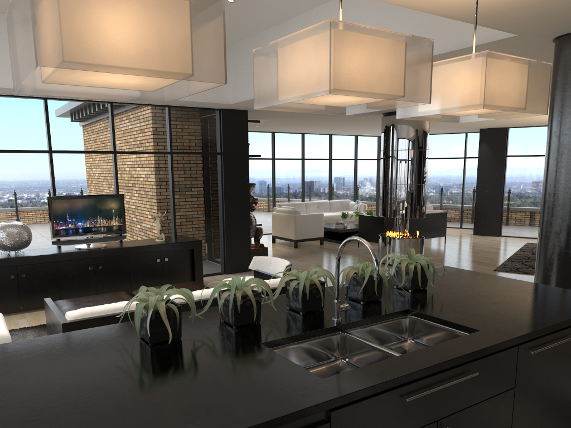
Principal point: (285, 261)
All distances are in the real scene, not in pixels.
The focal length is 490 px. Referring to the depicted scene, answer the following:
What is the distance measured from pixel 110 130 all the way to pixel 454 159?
1035cm

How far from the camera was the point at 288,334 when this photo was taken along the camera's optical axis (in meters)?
2.15

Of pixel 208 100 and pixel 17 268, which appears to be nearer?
pixel 17 268

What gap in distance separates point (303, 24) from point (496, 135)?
8332 mm

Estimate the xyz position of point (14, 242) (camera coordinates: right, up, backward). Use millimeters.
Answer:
(-3328, 234, -6051)

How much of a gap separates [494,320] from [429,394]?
710 mm

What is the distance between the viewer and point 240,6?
593 centimetres

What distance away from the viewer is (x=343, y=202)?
1443 centimetres

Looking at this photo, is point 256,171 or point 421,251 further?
point 256,171

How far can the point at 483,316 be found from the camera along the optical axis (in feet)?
7.79

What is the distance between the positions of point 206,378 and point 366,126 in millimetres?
10850

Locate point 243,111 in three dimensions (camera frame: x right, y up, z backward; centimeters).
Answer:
(-69, 247, -814)

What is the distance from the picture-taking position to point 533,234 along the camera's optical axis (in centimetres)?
1231

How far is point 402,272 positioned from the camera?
2791 mm

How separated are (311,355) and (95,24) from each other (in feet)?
4.96

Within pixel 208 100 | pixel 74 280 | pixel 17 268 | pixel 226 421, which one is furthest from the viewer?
pixel 208 100

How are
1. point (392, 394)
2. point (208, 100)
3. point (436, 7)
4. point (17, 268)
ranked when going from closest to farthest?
point (392, 394) → point (436, 7) → point (17, 268) → point (208, 100)

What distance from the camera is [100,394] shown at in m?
1.59

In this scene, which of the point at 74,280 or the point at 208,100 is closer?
the point at 74,280

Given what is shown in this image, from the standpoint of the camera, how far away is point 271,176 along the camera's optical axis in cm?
1336

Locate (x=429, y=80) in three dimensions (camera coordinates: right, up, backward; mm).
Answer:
(597, 749, -2040)

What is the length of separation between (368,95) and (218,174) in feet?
21.3

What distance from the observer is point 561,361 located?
2.34 m
